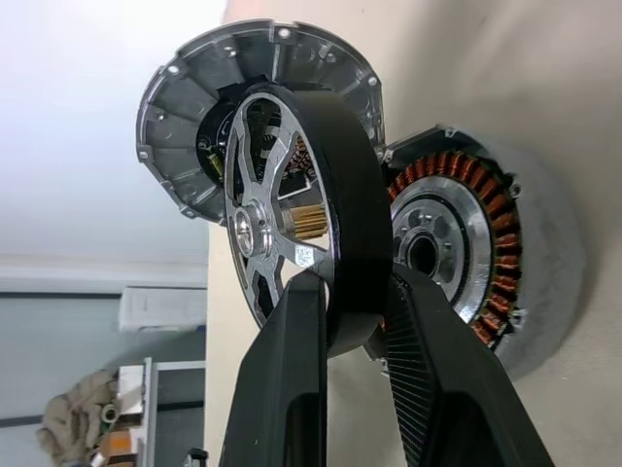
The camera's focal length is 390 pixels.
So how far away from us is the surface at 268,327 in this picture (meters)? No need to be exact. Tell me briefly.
Looks like 0.07 metres.

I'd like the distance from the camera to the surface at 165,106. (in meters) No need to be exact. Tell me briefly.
About 0.13 metres.

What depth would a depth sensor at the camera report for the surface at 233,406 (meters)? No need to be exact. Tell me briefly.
Looks like 0.06 metres.

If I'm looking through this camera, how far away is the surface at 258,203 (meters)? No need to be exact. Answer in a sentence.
The surface at 258,203 sits about 0.13 metres away.

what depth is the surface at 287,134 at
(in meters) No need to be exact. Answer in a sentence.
Its depth is about 0.11 metres.

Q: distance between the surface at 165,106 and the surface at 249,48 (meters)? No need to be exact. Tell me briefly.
Close to 0.04 metres.

